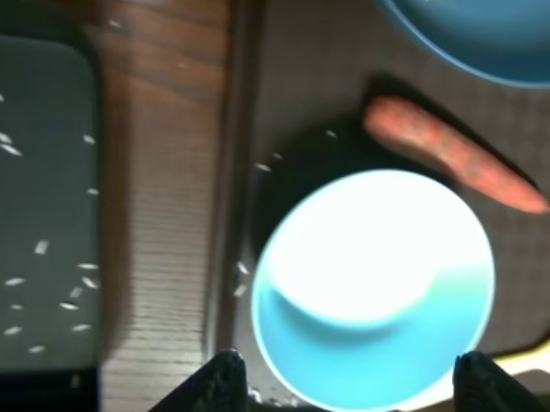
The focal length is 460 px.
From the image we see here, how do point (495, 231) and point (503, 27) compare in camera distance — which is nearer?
point (503, 27)

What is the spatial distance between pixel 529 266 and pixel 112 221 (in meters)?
0.245

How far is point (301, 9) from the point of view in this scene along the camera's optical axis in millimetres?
230

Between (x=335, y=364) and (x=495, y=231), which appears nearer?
(x=335, y=364)

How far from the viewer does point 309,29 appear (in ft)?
0.763

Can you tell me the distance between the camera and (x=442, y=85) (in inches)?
9.69

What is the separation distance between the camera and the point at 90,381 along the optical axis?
0.246 m

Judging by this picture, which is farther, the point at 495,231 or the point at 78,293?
the point at 495,231

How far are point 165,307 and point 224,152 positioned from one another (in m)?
0.087

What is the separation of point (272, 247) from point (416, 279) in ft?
0.321

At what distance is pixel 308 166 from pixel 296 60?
5.4cm

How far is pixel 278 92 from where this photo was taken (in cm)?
23.6

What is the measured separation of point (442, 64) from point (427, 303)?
13.4cm

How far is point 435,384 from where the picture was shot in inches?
8.69

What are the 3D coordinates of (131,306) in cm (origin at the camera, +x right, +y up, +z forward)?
(-7.2, -5.1, 24.6)

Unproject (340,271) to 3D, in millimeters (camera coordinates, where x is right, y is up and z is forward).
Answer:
(37, -36, 253)

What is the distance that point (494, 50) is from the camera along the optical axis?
23.1cm

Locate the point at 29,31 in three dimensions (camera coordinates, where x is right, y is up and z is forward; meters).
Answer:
(-0.104, 0.075, 0.216)

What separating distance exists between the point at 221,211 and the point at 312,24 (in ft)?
0.344

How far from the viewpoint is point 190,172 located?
24.0cm

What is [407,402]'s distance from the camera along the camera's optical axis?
0.223 metres
